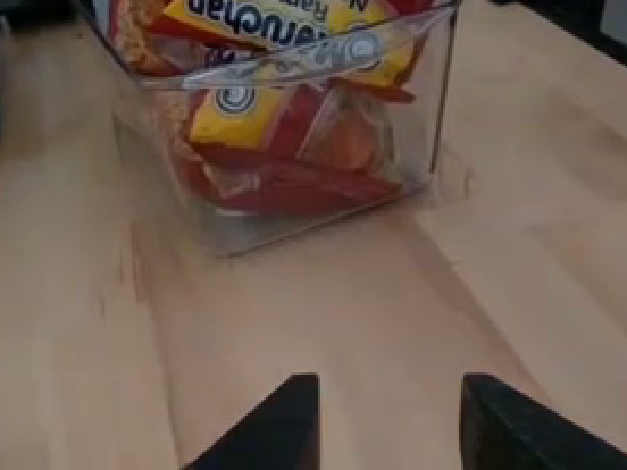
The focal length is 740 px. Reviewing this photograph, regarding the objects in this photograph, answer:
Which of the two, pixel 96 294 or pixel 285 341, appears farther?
pixel 96 294

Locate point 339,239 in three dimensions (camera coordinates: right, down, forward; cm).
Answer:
(1.3, 0.3, 37.6)

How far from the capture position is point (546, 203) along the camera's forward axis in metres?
0.383

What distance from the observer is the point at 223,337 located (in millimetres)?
326

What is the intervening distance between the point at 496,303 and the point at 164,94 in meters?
0.177

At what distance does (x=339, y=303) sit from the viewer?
0.336 metres

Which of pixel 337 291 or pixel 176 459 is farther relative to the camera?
pixel 337 291

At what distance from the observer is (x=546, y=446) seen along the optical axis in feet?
0.254

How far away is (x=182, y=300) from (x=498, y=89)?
26.7cm

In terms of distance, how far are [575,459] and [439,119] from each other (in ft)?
1.045

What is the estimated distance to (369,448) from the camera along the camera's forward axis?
0.268 m

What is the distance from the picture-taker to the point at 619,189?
386mm

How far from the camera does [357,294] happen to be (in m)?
0.341

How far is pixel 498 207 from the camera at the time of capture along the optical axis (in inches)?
15.11

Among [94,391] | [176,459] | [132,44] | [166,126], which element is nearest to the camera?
[176,459]

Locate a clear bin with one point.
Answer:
(432, 76)

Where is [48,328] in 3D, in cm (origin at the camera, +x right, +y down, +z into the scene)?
(-12.3, 4.4, 34.4)

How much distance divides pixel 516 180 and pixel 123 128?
0.867 feet
